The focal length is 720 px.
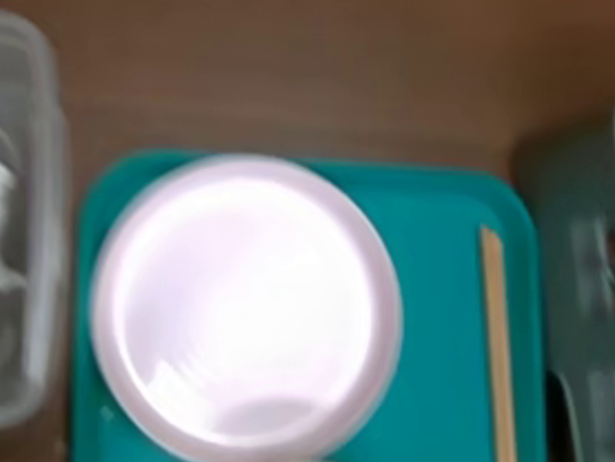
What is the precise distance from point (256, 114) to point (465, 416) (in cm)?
24.3

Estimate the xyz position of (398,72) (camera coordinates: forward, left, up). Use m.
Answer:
(0.508, -0.063, 0.110)

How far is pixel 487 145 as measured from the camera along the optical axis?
0.520 meters

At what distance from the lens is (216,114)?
18.32 inches

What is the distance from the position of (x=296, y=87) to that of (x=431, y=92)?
99 millimetres

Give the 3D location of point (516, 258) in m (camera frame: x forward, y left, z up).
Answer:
(0.501, -0.146, -0.020)

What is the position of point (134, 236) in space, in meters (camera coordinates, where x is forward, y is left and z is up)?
(0.426, 0.101, -0.004)

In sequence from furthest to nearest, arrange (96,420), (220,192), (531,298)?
(531,298), (220,192), (96,420)

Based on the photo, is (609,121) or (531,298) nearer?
(609,121)

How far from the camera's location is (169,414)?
41.8cm

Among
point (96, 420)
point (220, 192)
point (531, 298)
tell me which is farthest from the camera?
point (531, 298)

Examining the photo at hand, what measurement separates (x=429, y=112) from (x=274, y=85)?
0.112m

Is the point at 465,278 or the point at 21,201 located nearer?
the point at 21,201

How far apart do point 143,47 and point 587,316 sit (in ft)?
1.075

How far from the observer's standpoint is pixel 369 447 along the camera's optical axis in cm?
45.5

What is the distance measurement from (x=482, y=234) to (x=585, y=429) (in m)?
0.145

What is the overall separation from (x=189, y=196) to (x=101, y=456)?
0.525 ft

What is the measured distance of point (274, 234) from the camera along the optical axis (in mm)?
453

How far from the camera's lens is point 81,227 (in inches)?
16.40

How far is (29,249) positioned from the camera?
1.330ft

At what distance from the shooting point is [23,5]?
0.441 metres

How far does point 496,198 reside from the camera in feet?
1.651
